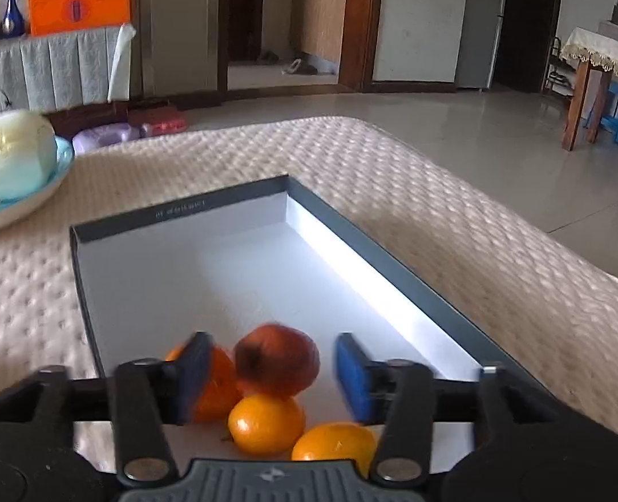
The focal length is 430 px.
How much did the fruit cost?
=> Can't tell from the photo.
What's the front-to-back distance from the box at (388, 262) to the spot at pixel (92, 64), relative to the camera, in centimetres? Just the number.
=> 110
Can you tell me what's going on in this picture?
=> A gripper is held over an open, dark-rimmed box with a reddish fruit and some orange fruits in it, on a quilted beige surface in a room.
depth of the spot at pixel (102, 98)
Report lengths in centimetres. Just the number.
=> 146
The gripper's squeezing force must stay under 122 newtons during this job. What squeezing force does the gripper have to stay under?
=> 122 newtons.
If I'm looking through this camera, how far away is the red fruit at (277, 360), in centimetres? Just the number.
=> 14
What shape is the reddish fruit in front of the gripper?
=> Roughly round.
